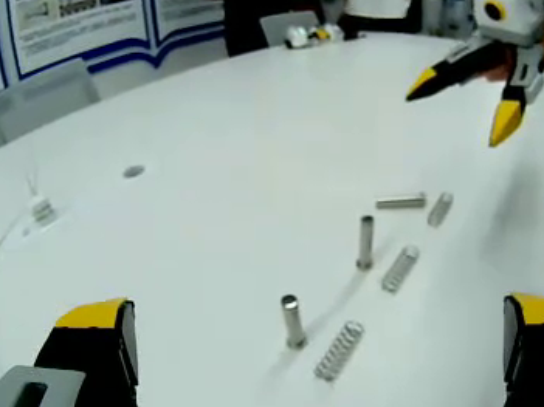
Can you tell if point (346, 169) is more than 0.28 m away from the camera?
yes
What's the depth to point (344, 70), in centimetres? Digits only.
89.6
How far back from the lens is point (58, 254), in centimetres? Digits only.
35.6
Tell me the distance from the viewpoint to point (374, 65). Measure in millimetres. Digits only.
920
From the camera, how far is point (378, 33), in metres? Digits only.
1.514
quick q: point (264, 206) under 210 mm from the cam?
no
